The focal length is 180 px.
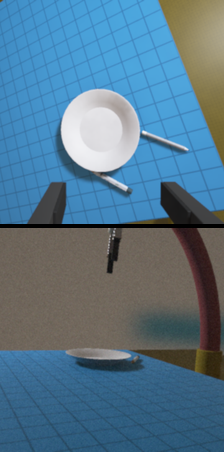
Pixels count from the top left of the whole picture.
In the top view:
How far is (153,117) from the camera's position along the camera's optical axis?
401 mm

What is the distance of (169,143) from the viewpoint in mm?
384

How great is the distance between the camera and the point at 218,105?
102.2cm

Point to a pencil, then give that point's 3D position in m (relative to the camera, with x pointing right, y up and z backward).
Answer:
(113, 182), at (0.002, -0.151, -0.403)

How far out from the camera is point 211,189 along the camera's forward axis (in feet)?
1.217

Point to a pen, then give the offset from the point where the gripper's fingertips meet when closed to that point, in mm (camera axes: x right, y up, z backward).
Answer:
(164, 141), offset (103, 3, -247)

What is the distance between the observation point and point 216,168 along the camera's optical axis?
371 mm

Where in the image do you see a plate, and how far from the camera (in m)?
[100, 130], 0.422 m

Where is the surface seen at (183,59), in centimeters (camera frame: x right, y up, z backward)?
(38.6, 28.6, -107.2)

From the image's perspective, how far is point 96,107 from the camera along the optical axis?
0.428 metres

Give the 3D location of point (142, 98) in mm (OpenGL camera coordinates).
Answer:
(64, 30, -408)

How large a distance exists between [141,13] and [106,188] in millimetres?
396

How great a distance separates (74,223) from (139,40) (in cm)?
44.6

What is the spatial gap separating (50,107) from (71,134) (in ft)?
0.305

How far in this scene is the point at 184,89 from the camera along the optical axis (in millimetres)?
390

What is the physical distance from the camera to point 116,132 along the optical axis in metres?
0.414
